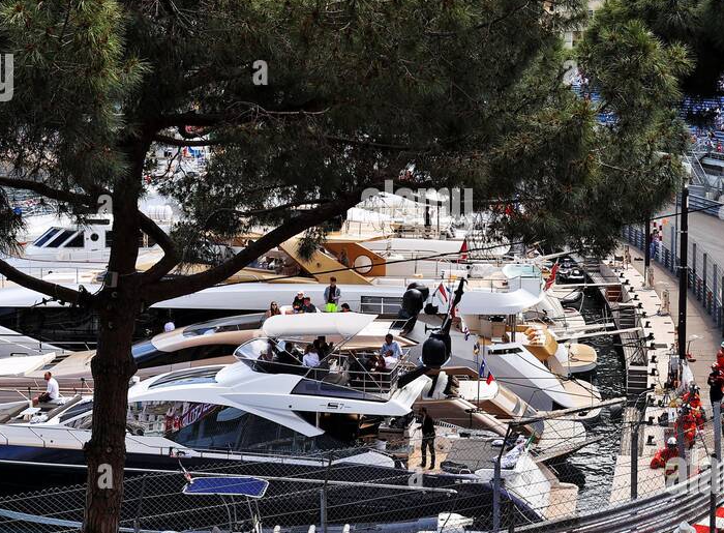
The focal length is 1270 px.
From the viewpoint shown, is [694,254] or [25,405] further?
[694,254]

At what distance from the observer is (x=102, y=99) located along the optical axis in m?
9.83

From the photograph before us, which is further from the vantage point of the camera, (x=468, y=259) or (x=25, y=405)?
(x=468, y=259)

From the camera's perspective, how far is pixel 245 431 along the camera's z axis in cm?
2256

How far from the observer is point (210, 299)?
120 feet

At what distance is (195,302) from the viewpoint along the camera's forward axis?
1438 inches

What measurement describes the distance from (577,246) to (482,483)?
846 centimetres

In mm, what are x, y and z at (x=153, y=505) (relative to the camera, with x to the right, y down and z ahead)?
(-3649, 4191, 22462)

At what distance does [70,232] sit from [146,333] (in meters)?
4.47

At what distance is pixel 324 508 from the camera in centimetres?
1614

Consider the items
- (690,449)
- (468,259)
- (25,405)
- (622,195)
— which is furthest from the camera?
(468,259)

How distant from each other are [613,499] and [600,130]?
1019cm

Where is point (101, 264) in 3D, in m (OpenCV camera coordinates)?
(-8.27, -0.07, 40.80)

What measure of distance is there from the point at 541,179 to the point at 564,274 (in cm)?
3852

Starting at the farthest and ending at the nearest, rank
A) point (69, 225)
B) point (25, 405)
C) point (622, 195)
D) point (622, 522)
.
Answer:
point (69, 225) > point (25, 405) > point (622, 522) > point (622, 195)

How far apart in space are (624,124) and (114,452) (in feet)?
19.3

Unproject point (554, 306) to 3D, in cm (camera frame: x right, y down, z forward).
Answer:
(603, 126, 3941)

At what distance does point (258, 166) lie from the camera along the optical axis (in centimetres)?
1208

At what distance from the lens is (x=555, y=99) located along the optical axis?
12.6m

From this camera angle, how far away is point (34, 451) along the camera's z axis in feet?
79.2

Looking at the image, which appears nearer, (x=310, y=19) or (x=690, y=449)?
(x=310, y=19)

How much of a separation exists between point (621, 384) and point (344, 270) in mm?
8572

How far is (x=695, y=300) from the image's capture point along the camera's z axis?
43.1 m
